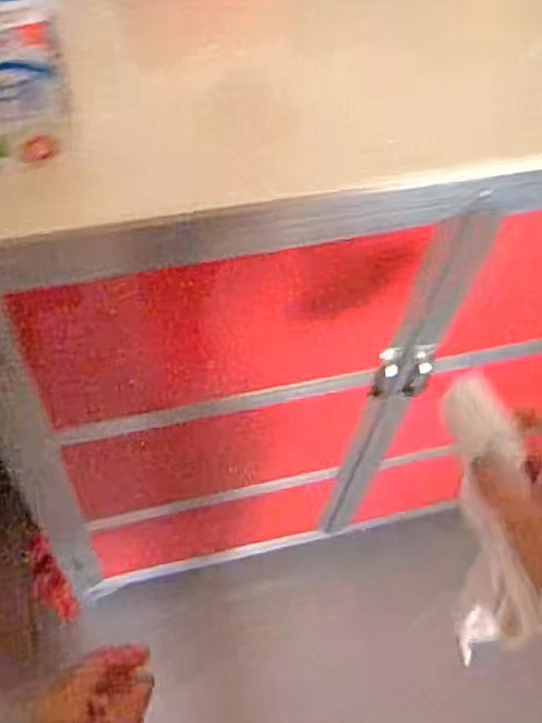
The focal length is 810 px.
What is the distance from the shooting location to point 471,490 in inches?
20.15

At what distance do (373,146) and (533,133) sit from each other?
17.0 cm

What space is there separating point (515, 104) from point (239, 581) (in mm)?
868

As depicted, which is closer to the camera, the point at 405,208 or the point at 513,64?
the point at 513,64

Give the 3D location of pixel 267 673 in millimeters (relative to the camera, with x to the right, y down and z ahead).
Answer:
(-6, 489, 1312)

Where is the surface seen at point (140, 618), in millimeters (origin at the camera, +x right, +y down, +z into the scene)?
(-212, 414, 1338)

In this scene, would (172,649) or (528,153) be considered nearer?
(528,153)

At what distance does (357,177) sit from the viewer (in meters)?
0.908

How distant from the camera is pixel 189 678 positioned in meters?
1.362

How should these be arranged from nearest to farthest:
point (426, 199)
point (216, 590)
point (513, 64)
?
1. point (513, 64)
2. point (426, 199)
3. point (216, 590)

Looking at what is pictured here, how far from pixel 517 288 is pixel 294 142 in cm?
30.1

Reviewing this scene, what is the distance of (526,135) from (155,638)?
38.00 inches

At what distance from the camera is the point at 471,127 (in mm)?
841

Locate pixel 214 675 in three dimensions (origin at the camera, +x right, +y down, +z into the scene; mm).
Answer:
(-92, 507, 1349)

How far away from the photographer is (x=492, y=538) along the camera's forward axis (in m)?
0.490

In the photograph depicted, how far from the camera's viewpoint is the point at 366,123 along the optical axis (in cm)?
87.3

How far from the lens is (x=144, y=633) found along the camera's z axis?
1339 millimetres

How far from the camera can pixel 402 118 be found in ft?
2.790

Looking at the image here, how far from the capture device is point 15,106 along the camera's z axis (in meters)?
0.481

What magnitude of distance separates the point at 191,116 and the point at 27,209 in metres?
0.206

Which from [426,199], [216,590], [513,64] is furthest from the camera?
[216,590]

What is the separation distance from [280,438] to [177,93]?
41.4 centimetres

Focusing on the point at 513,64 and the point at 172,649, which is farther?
the point at 172,649
